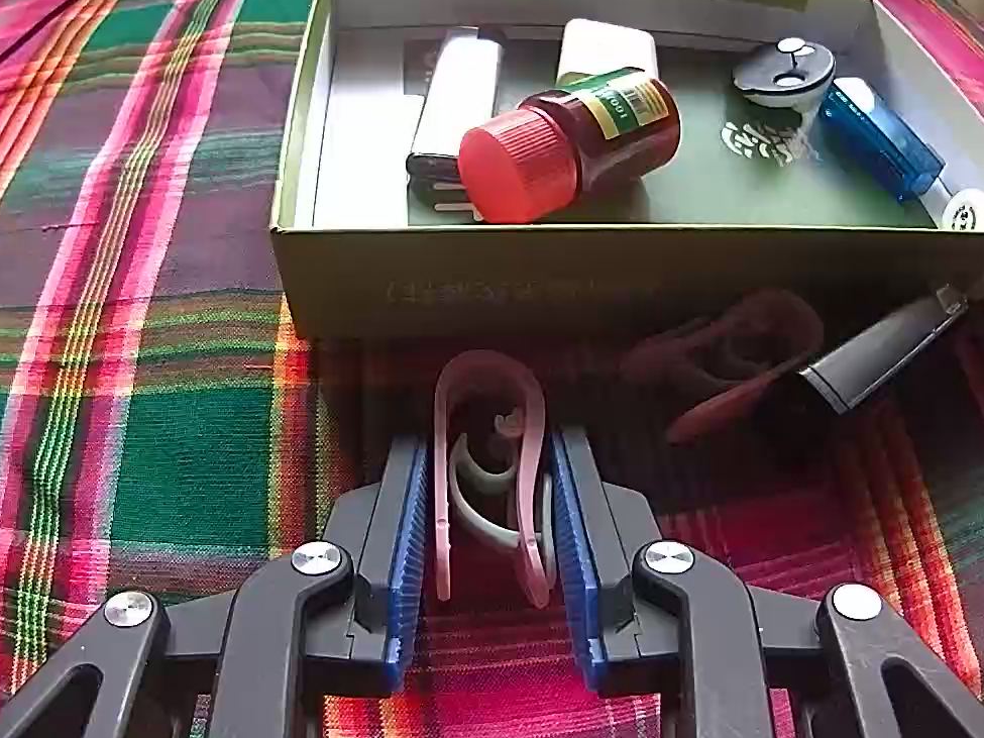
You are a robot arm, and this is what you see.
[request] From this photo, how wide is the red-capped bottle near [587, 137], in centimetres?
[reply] 2.8 centimetres
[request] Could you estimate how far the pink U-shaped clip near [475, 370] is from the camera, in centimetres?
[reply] 12.4 centimetres
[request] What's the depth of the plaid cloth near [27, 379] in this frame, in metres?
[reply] 0.129 metres
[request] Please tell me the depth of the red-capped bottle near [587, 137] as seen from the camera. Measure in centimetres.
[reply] 14.7 centimetres
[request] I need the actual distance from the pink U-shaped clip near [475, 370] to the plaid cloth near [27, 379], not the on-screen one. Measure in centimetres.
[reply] 11.7 centimetres
